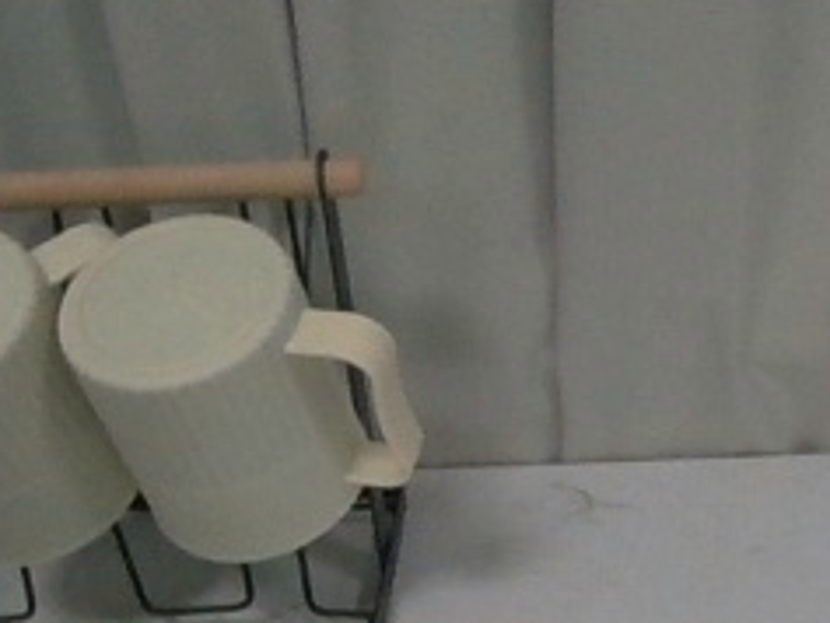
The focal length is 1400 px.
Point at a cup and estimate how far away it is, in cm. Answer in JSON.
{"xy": [208, 365], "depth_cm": 41.7}
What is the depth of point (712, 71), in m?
0.525
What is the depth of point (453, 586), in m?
0.571
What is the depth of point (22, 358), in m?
0.427
